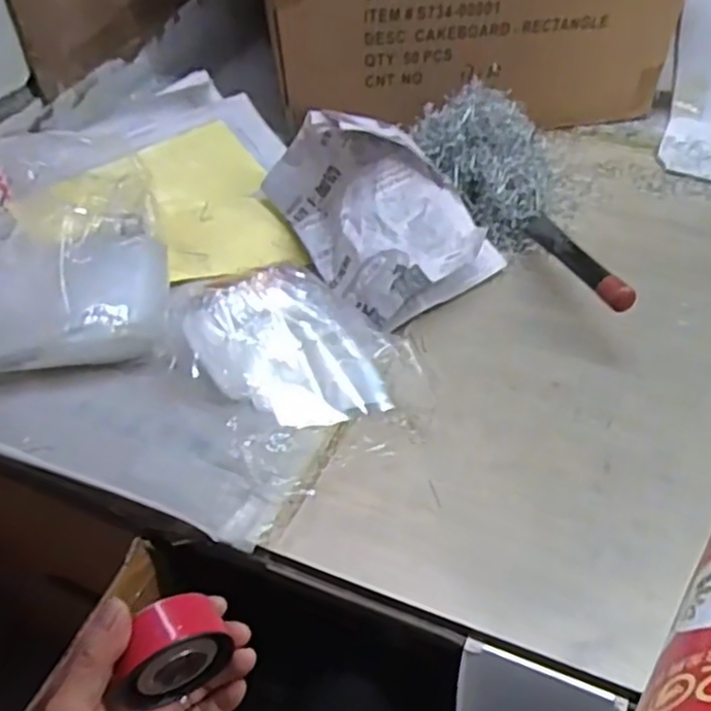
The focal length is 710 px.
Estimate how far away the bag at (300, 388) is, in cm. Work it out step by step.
Endpoints: (174, 294), (279, 477)
Real size ≈ 20.2 cm
Apparent size = √((279 − 174)² + (477 − 294)²) = 211 px
Distance from the camera = focal length × real size ÷ apparent size = 710 × 20.2 ÷ 211 = 68.0 cm
